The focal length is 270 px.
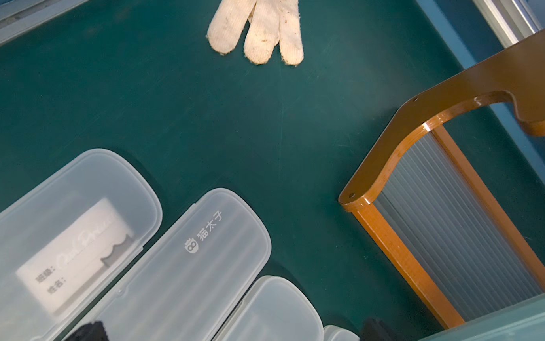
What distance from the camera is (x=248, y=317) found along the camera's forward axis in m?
0.206

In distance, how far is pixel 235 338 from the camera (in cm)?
19.8

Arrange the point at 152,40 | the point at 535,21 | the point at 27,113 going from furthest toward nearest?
the point at 535,21 > the point at 152,40 > the point at 27,113

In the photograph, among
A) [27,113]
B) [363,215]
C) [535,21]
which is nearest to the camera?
[27,113]

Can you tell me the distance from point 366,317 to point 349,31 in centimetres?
30.7

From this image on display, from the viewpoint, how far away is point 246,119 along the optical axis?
0.831 ft

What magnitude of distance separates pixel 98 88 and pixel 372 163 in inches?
10.33

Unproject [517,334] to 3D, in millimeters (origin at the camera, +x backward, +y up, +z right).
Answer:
(-192, -97, 153)

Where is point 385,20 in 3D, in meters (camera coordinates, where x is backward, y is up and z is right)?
(-0.393, 0.192, 0.150)

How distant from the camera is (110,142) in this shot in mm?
190

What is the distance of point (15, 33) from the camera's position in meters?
0.173

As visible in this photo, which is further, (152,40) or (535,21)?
(535,21)

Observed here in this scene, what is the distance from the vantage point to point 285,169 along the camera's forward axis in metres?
0.264

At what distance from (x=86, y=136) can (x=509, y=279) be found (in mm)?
505

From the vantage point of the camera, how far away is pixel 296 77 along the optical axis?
294 mm

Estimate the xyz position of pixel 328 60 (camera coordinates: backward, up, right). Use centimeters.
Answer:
(-32.3, 11.8, 6.2)

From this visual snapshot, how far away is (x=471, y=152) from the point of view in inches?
16.74

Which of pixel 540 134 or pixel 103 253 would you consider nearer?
pixel 103 253

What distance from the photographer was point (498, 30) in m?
0.385

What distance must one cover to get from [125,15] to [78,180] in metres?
0.141

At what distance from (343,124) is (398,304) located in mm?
187

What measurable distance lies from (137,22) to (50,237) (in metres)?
0.177
